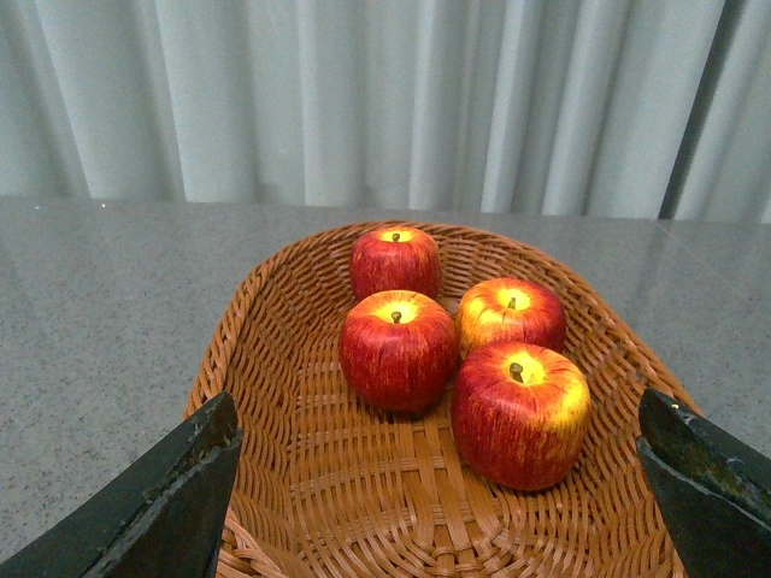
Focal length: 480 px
Give me the width of one of the apples, please.
2.7 inches.
distance from camera to the apples?
10.3 inches.
